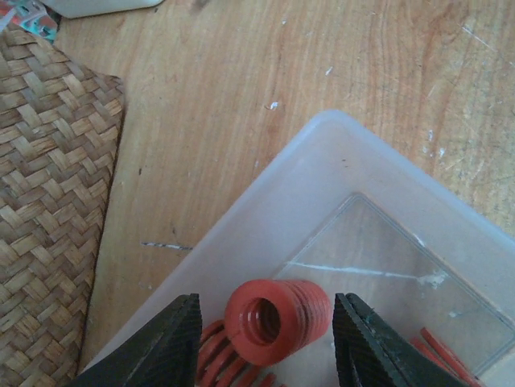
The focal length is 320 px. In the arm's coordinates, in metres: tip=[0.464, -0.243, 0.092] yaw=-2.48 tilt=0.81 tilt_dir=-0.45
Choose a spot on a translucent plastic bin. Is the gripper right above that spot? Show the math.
Translucent plastic bin: pixel (342, 215)
Going straight down, the gripper lands at: (285, 304)
Gap right in the picture ≈ 0.011 m
Gap up in the picture ≈ 0.041 m
Picture right, in the arm's axes = (cos(yaw), sin(yaw)) = (cos(-2.48), sin(-2.48)) = (-0.789, -0.614)
Picture up, in the arm's axes = (-sin(yaw), cos(yaw)) = (0.614, -0.789)
Move = gap right × picture right + gap up × picture up = 0.011 × (-0.789, -0.614) + 0.041 × (0.614, -0.789) = (0.016, -0.039) m
Goal = tip + move = (0.464, -0.243) + (0.016, -0.039) = (0.480, -0.282) m
Length of the move = √(0.016² + (-0.039)²) = 0.042 m
Lined up (within 0.02 m)? 0.042 ≥ 0.02, so no
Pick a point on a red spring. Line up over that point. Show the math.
Red spring: pixel (294, 322)
Going straight down, the gripper lands at: (285, 304)
Gap right in the picture ≈ 0.003 m
Gap up in the picture ≈ -0.006 m
Picture right, in the arm's axes = (cos(yaw), sin(yaw)) = (cos(-2.48), sin(-2.48)) = (-0.789, -0.614)
Picture up, in the arm's axes = (-sin(yaw), cos(yaw)) = (0.614, -0.789)
Move = gap right × picture right + gap up × picture up = 0.003 × (-0.789, -0.614) + (-0.006) × (0.614, -0.789) = (-0.006, 0.003) m
Goal = tip + move = (0.464, -0.243) + (-0.006, 0.003) = (0.458, -0.240) m
Length of the move = √((-0.006)² + 0.003²) = 0.007 m
Lined up before moving (within 0.02 m)? 0.007 < 0.02, so yes
